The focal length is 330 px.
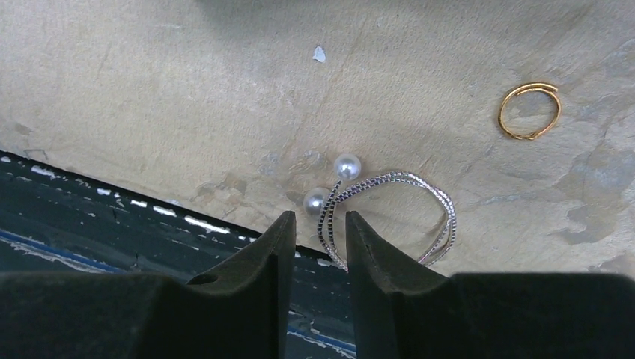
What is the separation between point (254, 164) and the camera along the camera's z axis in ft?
0.509

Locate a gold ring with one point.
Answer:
(524, 134)

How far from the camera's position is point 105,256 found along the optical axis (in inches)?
7.92

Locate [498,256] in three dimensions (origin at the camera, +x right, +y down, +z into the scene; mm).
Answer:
(85, 35, 158)

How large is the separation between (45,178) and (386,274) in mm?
200

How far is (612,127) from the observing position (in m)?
0.120

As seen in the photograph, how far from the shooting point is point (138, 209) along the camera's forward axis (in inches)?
7.05

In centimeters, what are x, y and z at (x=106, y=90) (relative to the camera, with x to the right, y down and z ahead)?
(-10.0, -4.4, 14.8)

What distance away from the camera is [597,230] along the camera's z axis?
142 millimetres

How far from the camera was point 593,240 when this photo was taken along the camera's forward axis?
0.145m

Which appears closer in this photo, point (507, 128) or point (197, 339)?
point (197, 339)

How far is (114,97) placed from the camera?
5.89 inches

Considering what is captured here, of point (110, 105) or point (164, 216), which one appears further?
point (164, 216)

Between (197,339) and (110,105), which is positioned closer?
(197,339)

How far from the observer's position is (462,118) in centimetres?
12.8

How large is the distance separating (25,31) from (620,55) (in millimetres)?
234

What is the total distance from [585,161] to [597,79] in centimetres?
3.3

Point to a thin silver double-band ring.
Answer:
[447,216]

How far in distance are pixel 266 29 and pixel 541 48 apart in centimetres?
9.9
